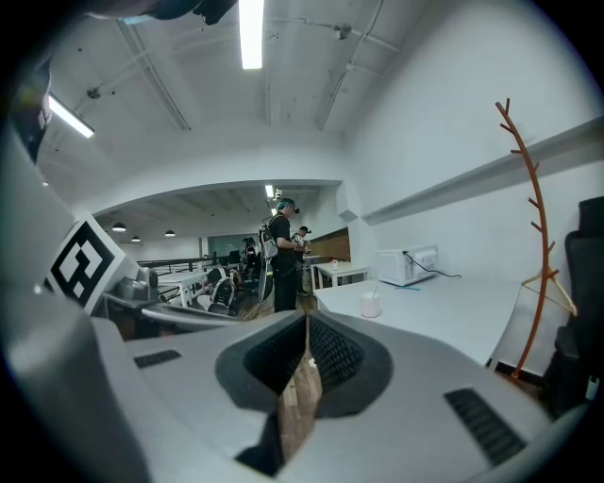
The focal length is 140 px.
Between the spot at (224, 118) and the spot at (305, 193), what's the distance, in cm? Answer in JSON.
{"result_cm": 297.7}
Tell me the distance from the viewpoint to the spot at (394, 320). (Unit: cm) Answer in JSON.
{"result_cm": 47.7}
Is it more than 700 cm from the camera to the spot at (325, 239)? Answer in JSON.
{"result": false}
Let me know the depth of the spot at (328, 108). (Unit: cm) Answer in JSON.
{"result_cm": 170.8}
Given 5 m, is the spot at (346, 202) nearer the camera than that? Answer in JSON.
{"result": true}
